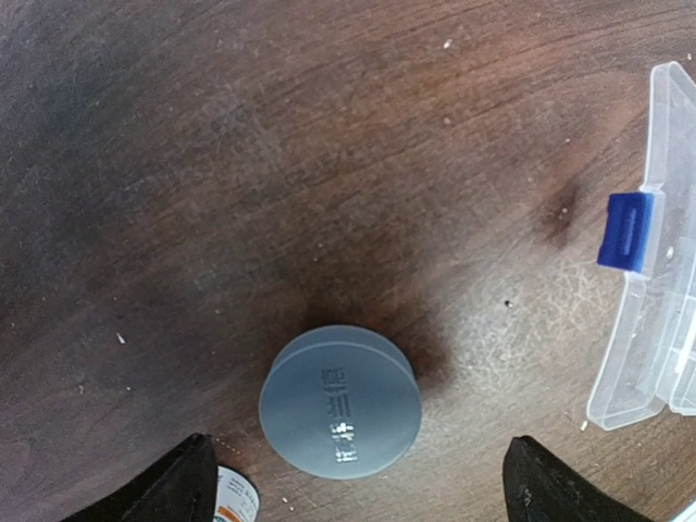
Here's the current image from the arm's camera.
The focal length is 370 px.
Input: If the grey cap seen at (339, 405) should be pushed away from the lid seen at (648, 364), do the fingers go on its right or left side in the camera image?
A: right
B: left
Output: A
Input: Using clock directions with 12 straight ahead, is the lid nearer 9 o'clock or 3 o'clock for someone behind the camera facing the same way?
A: 9 o'clock
B: 3 o'clock
Output: B
